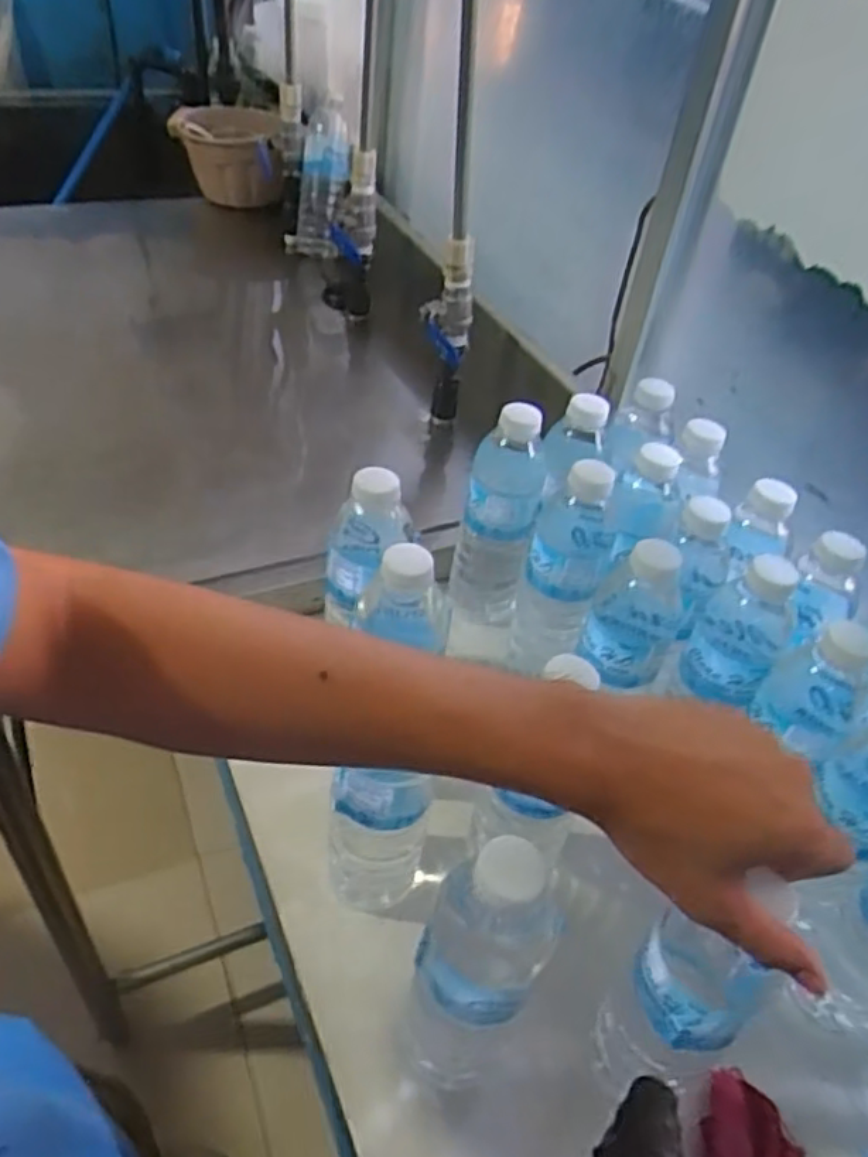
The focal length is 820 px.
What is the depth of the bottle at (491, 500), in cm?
70.3
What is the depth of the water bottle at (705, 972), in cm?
43.3
